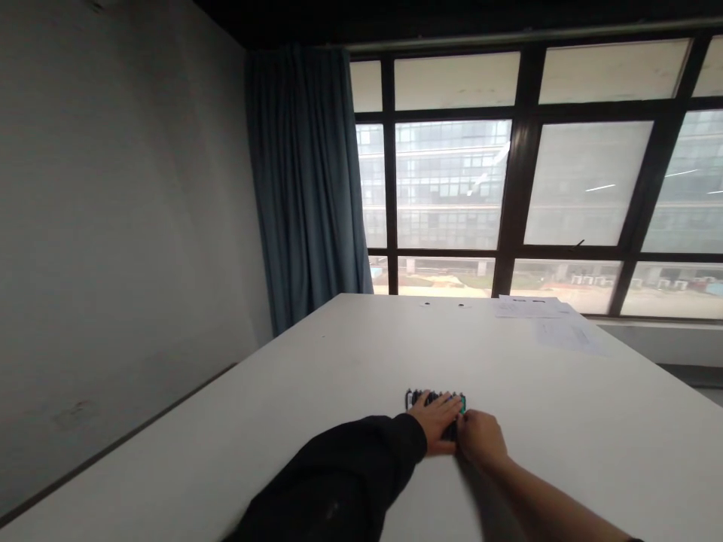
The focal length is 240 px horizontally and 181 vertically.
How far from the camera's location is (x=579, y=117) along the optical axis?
3.676 feet

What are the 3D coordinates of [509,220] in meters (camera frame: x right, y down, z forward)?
(0.970, -0.445, 1.378)

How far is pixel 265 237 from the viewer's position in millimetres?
1746

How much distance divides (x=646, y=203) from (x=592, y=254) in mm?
489

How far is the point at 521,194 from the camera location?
1.319 metres

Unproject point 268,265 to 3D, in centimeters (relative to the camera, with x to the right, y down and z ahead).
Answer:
(-59.7, -5.1, 177.6)

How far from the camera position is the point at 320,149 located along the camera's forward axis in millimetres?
1562

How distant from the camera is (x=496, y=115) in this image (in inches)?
51.76

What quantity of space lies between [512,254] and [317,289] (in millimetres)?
1409

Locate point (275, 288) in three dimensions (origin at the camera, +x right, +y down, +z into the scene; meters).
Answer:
(-0.572, 0.167, 1.838)

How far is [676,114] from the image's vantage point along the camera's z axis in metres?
0.922

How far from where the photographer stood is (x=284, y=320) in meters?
1.881

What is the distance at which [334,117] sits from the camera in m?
1.472

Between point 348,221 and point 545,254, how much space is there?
4.522 feet

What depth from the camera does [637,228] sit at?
114.0cm
